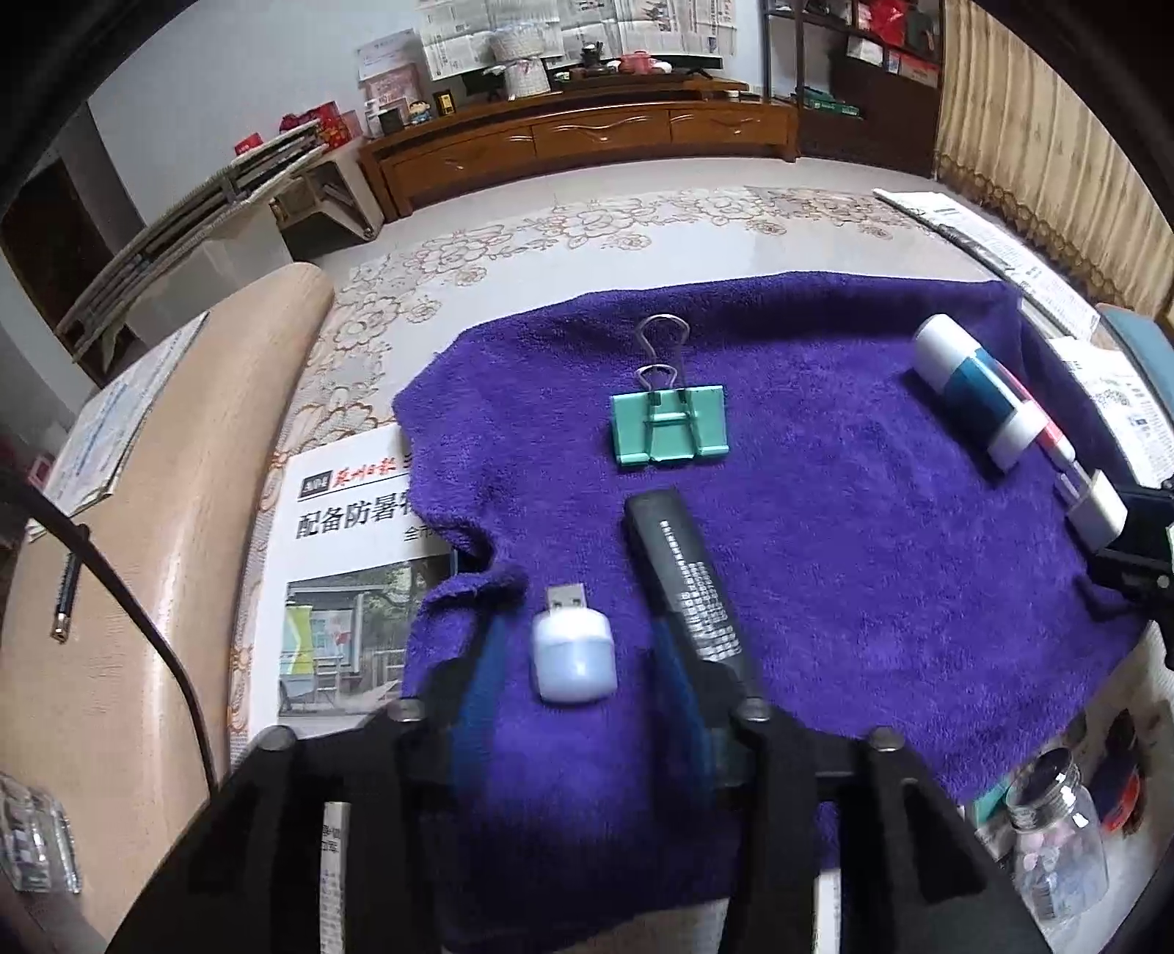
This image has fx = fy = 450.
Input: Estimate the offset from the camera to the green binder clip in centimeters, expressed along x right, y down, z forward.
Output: (2.8, -3.1, 16.1)
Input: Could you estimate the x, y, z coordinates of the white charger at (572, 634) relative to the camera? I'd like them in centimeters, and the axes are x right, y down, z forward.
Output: (-0.2, 3.3, 11.9)
